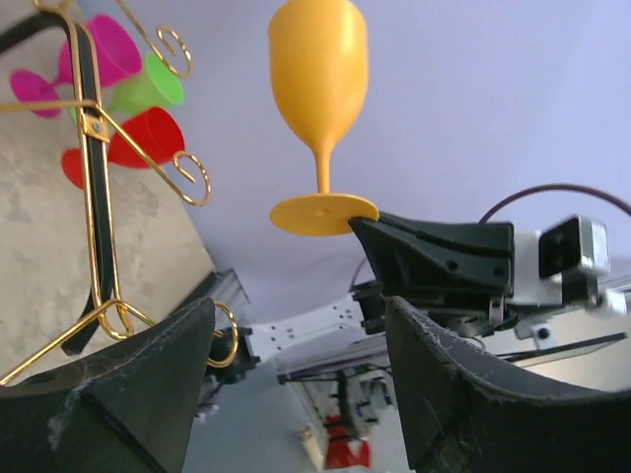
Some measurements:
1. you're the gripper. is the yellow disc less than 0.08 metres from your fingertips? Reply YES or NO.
NO
